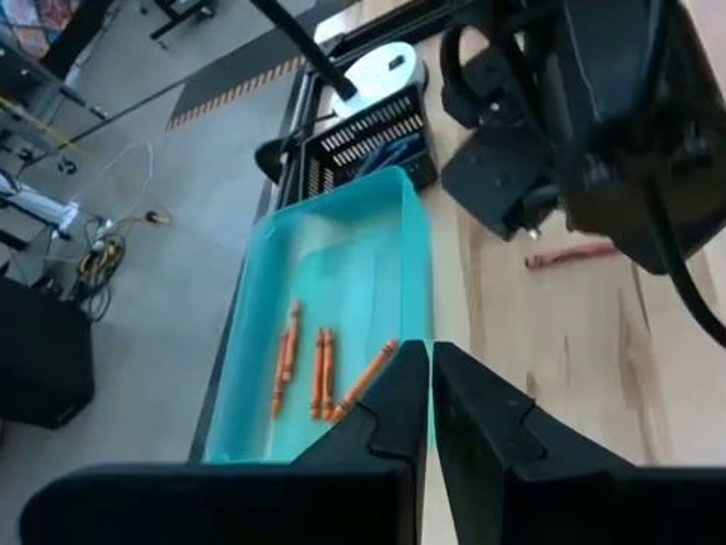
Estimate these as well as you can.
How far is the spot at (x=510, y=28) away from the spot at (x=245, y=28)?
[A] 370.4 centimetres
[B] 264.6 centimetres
A

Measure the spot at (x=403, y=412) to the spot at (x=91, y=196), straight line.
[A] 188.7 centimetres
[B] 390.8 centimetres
B

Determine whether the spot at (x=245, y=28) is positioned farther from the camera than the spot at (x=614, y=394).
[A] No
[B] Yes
B

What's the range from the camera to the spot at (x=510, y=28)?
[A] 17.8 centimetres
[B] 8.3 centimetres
A

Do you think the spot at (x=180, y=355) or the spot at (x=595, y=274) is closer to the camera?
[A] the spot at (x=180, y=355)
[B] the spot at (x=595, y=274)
B

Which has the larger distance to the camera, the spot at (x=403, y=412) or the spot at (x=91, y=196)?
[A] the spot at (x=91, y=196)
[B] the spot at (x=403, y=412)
A

